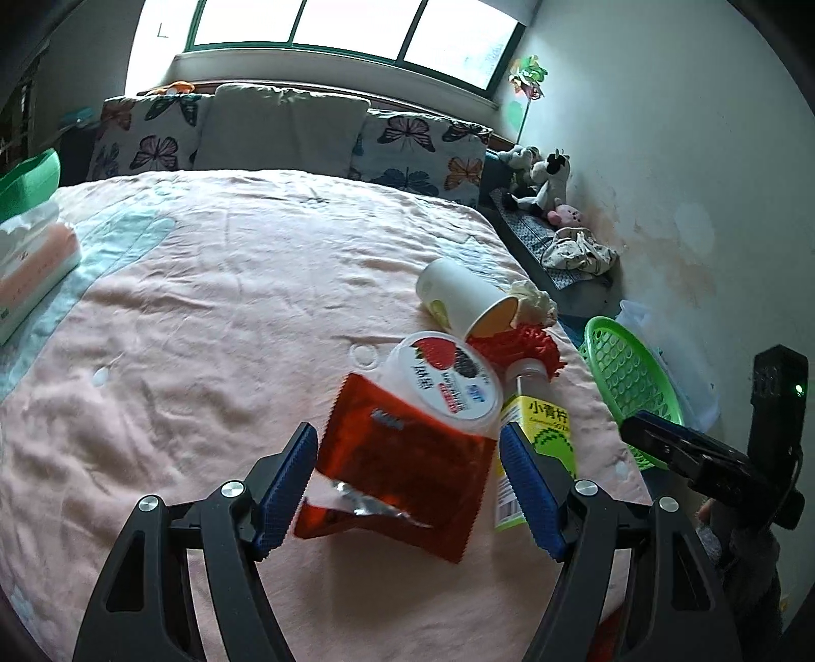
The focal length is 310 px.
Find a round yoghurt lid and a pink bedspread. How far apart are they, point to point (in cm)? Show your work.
Round yoghurt lid: pixel (431, 368), depth ~ 22.1 cm
Pink bedspread: pixel (278, 285), depth ~ 27.7 cm
Offset in the image plane ~ 15.7 cm
Depth offset = 27.7 - 22.1 = 5.6 cm
Straight-line distance = sqrt(offset in the image plane**2 + depth offset**2) = sqrt(15.7**2 + 5.6**2) = 16.7 cm
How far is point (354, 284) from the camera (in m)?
0.313
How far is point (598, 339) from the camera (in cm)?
47.1
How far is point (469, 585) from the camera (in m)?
0.155
